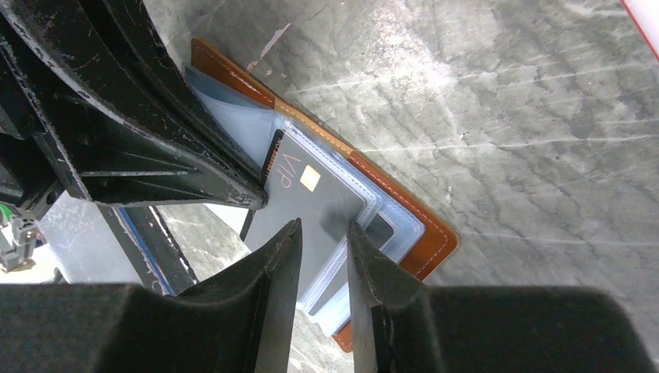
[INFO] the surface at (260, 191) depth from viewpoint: 0.173 metres
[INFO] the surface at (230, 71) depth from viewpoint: 0.171 metres
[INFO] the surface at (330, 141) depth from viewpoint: 0.152 metres
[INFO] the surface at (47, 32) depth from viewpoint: 0.095 metres
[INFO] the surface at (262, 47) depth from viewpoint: 0.157 metres
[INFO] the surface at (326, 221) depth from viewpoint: 0.163 metres
